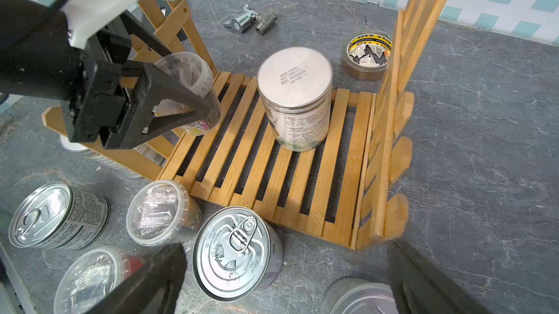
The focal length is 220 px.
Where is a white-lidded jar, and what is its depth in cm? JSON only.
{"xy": [295, 73], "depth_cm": 24.5}
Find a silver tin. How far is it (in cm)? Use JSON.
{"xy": [237, 258], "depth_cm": 20.0}
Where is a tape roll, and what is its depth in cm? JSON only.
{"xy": [365, 71], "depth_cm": 37.0}
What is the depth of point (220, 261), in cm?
20.1
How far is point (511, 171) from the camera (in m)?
0.28
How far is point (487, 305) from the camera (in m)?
0.22
